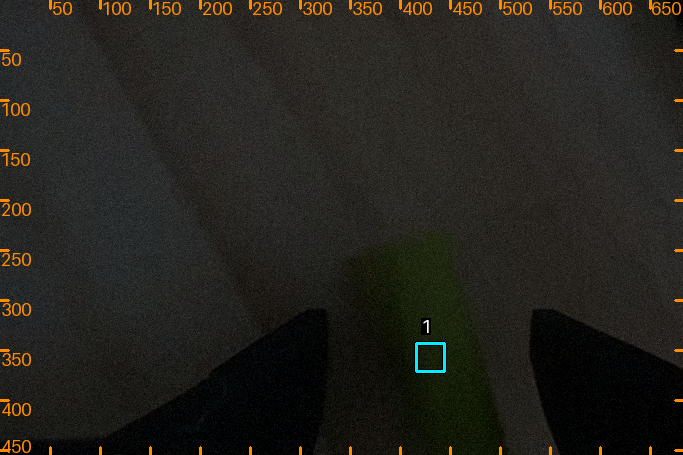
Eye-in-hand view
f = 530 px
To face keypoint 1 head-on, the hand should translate 0.1 cm left and 0.4 cm down.
